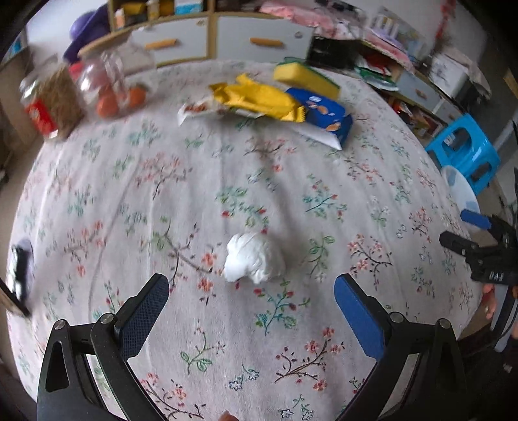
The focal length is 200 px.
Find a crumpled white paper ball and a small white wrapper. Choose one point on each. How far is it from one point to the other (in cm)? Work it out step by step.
Crumpled white paper ball: at (254, 257), depth ≈ 12.6 cm
Small white wrapper: at (197, 110), depth ≈ 19.1 cm
Offset across the image ≈ 15.6 cm
Depth offset = 19.1 − 12.6 = 6.5 cm
Straight-line distance = √(offset across the image² + depth offset²) = √(15.6² + 6.5²) = 16.9 cm
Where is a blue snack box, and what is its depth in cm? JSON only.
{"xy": [324, 113], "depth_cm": 21.5}
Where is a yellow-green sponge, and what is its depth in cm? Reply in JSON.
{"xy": [306, 79], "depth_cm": 20.9}
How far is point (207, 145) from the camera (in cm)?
19.6
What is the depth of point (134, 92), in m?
0.20
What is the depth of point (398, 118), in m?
0.32
